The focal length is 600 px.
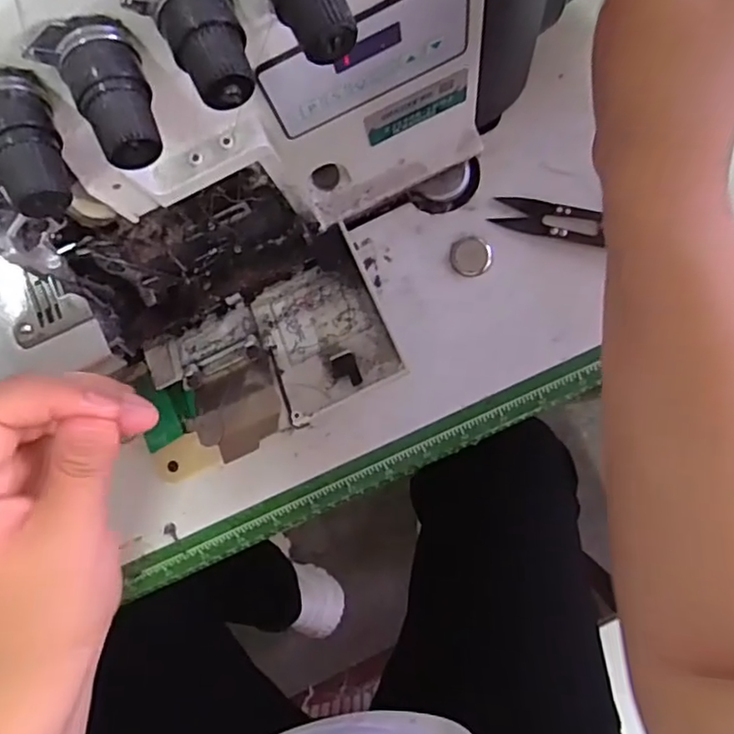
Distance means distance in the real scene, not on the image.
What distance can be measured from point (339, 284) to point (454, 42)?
13.7cm

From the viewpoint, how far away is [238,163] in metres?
0.255

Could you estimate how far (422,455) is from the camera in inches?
14.39

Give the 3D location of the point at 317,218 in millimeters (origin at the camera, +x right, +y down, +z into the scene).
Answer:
(-30, -89, 358)

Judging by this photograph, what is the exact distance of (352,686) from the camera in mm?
772

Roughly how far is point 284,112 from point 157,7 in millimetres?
88

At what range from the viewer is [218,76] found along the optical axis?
169 mm

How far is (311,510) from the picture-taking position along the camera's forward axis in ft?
1.221

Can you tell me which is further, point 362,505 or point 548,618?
point 362,505

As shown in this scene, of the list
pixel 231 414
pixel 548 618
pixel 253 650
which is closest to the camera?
pixel 231 414

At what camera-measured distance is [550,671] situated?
1.461 ft

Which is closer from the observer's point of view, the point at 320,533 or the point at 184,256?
the point at 184,256

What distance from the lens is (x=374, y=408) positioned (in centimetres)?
35.6

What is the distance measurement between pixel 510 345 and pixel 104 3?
257mm

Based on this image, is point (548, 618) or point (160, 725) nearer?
point (548, 618)

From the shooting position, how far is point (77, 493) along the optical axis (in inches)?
8.68

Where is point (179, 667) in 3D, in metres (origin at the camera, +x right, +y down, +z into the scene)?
(-0.191, 0.306, 0.611)

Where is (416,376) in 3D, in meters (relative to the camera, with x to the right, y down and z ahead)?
(0.030, 0.006, 0.357)

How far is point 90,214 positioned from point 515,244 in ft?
0.747

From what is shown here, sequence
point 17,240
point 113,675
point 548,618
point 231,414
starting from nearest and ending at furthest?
point 17,240, point 231,414, point 548,618, point 113,675

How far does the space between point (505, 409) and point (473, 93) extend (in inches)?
6.94

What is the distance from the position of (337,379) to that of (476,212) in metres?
0.135

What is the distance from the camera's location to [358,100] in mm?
270
